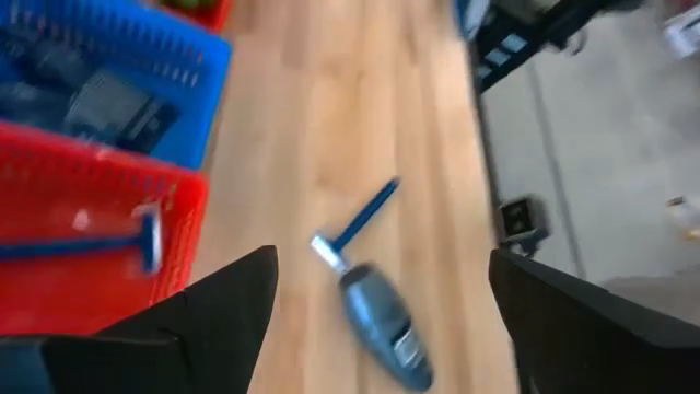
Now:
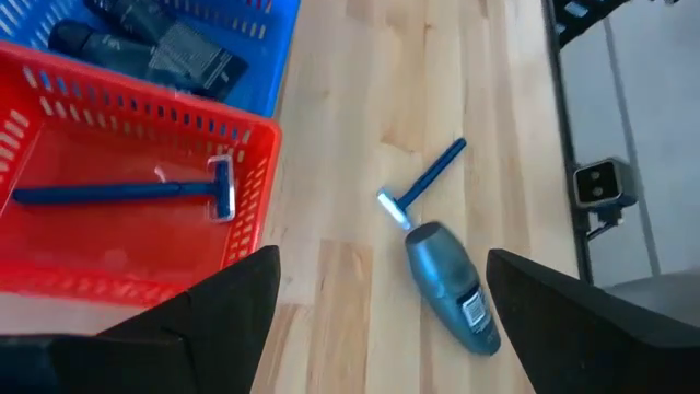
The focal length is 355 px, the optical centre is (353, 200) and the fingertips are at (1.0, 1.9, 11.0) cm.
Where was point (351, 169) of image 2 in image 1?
[285, 214]
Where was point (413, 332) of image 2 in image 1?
[349, 375]
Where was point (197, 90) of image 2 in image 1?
[121, 141]
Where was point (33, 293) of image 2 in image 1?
out of view
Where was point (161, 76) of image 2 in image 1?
[80, 129]
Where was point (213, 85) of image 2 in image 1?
[140, 135]
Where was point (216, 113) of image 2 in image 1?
[139, 169]
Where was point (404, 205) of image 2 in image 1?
[338, 246]
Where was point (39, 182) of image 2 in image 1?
out of view
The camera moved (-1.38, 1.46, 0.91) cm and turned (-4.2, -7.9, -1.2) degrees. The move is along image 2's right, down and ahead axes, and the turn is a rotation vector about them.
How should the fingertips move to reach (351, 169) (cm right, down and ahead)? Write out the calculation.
Match in image 1: (285, 214)
Lens distortion: small
With the camera's turn undone = (285, 214) rotated by (4.2, 7.9, 1.2) degrees = (335, 187)
Parallax in y = 187 - 169 = 18 px
Pixels from centre = 187 - 200 = -13 px
Depth = (focal length * move down - pixels from centre * move ahead) / parallax = (355 * 1.46 - (-13) * 0.91) / 18 = (518.3 - (-11.83)) / 18 = 530.13 / 18 = 29.5 cm
Right of the camera = (x - centre x) * depth / focal length = (351 - 353) * 29.5 / 355 = -0.2 cm
Down from the camera = (y - centre y) * depth / focal length = (169 - 200) * 29.5 / 355 = -2.6 cm
From the fingertips = (right, down, depth) - fingertips = (-0.2, -2.6, 29.5) - (1.0, 1.9, 11.0) = (-1.2, -4.5, 18.5) cm
If I closed now, would that point be between the fingertips? no
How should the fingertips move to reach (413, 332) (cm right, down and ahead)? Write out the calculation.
Match in image 1: (349, 375)
Lens distortion: small
With the camera's turn undone = (349, 375) rotated by (4.2, 7.9, 1.2) degrees = (394, 345)
Parallax in x = 394 - 413 = -19 px
Pixels from centre = 394 - 353 = 41 px
Depth = (focal length * move right - pixels from centre * move ahead) / parallax = (355 * (-1.38) - 41 * 0.91) / (-19) = (-489.9 - 37.31) / (-19) = -527.21 / (-19) = 27.7 cm
Right of the camera = (x - centre x) * depth / focal length = (413 - 353) * 27.7 / 355 = 4.7 cm
Down from the camera = (y - centre y) * depth / focal length = (332 - 200) * 27.7 / 355 = 10.3 cm
From the fingertips = (right, down, depth) - fingertips = (4.7, 10.3, 27.7) - (1.0, 1.9, 11.0) = (3.7, 8.4, 16.7) cm
If I closed now, would that point be between the fingertips? no
